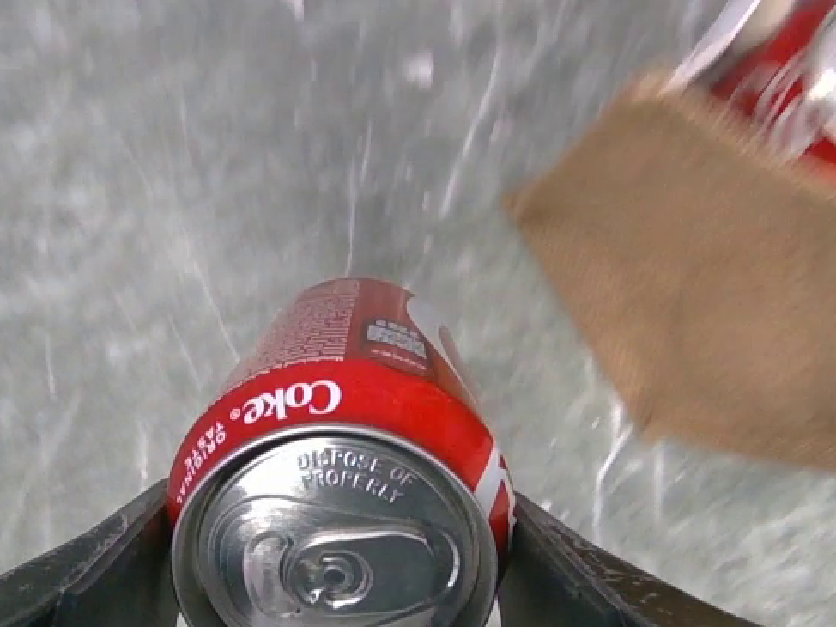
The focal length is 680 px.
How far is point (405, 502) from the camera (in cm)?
11.3
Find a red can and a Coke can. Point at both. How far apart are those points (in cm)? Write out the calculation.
Red can: pixel (761, 85), depth ≈ 22.0 cm
Coke can: pixel (342, 500), depth ≈ 11.3 cm
Offset across the image ≈ 18.5 cm
Depth offset = 22.0 - 11.3 = 10.7 cm
Total distance = √(offset across the image² + depth offset²) = √(18.5² + 10.7²) = 21.4 cm
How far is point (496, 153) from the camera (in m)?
0.32
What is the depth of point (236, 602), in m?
0.12
